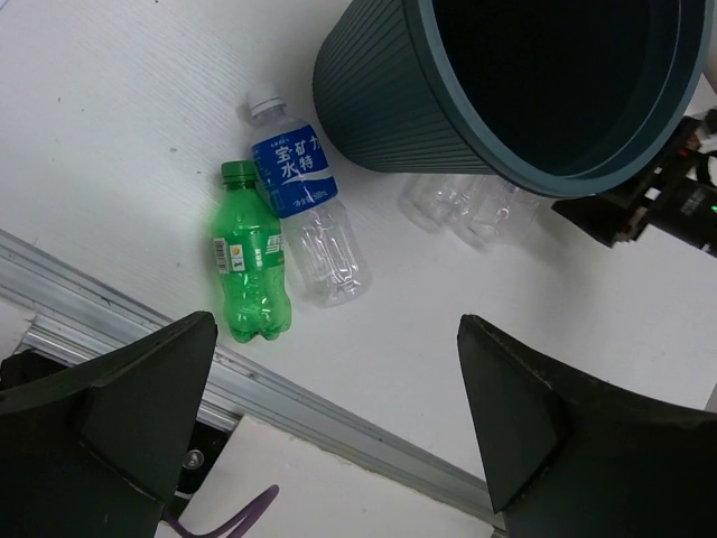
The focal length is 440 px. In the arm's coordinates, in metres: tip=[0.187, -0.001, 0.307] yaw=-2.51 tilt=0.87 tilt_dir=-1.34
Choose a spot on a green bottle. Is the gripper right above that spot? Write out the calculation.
Green bottle: pixel (244, 230)
Spot straight below the gripper: (221, 264)
Error right in the picture ≈ 0.018 m
Error up in the picture ≈ 0.029 m
Picture right, in the arm's axes = (cos(yaw), sin(yaw)) = (cos(-2.51), sin(-2.51)) = (-0.807, -0.590)
Picture up, in the arm's axes = (-sin(yaw), cos(yaw)) = (0.590, -0.807)
Move = error right * picture right + error up * picture up = 0.018 * (-0.807, -0.590) + 0.029 * (0.590, -0.807) = (0.003, -0.034) m
Goal = tip + move = (0.187, -0.001) + (0.003, -0.034) = (0.190, -0.035) m
Distance to move = sqrt(0.003^2 + (-0.034)^2) = 0.034 m
Lined up (within 0.02 m)? 0.034 >= 0.02, so no
